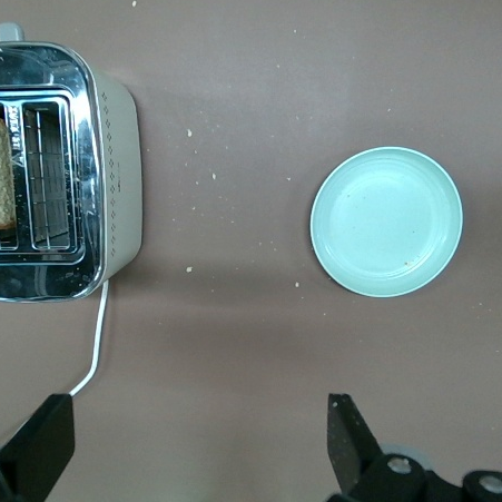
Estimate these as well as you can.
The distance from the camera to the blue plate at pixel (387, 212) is 57 cm.
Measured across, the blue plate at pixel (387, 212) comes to 20 cm.
